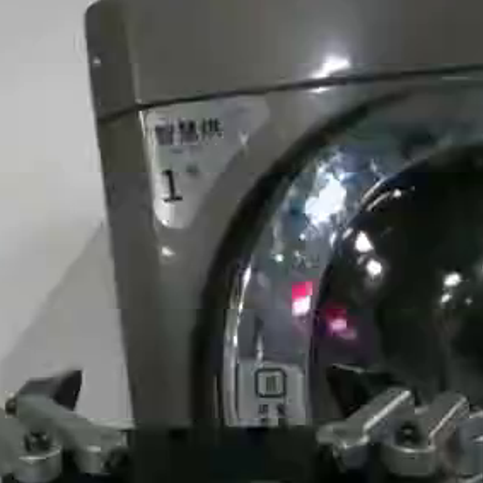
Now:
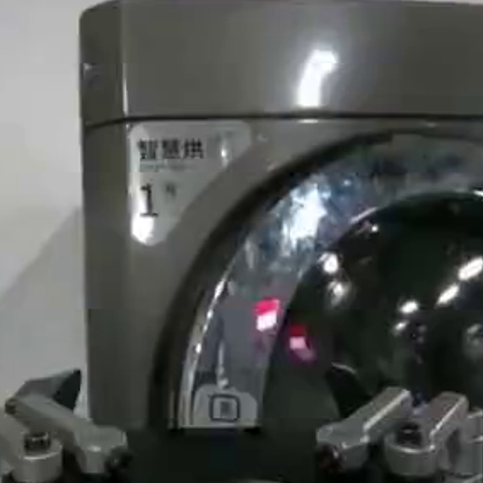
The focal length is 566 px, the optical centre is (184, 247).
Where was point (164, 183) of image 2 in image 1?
[185, 166]
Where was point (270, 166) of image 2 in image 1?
[289, 137]
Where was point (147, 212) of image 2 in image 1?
[171, 197]
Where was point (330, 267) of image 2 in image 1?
[364, 233]
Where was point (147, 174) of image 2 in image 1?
[167, 159]
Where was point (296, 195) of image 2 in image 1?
[318, 164]
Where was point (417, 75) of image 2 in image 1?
[431, 30]
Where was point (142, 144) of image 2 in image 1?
[158, 129]
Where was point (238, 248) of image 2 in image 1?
[264, 225]
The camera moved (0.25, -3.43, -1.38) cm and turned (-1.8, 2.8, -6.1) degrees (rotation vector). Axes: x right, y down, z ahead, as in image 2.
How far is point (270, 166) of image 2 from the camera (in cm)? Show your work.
In image 1: (289, 137)
Lens distortion: small
Without the rotation = (289, 137) rotated by (1.8, -2.8, 6.1) degrees = (273, 130)
Shift in y = 130 − 166 = -36 px
Pixels from centre = 130 − 247 = -117 px
Depth = (focal length × move down − pixels from centre × move ahead) ÷ shift = (566 × (-3.43) − (-117) × (-1.38)) ÷ (-36) = (-1941.38 − 161.46) ÷ (-36) = -2102.84 ÷ (-36) = 58.4 cm
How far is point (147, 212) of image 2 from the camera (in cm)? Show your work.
In image 1: (171, 197)
Lens distortion: small
Without the rotation = (171, 197) rotated by (1.8, -2.8, 6.1) degrees = (150, 176)
Shift in y = 176 − 212 = -36 px
Pixels from centre = 176 − 247 = -71 px
Depth = (focal length × move down − pixels from centre × move ahead) ÷ shift = (566 × (-3.43) − (-71) × (-1.38)) ÷ (-36) = (-1941.38 − 97.98) ÷ (-36) = -2039.36 ÷ (-36) = 56.6 cm
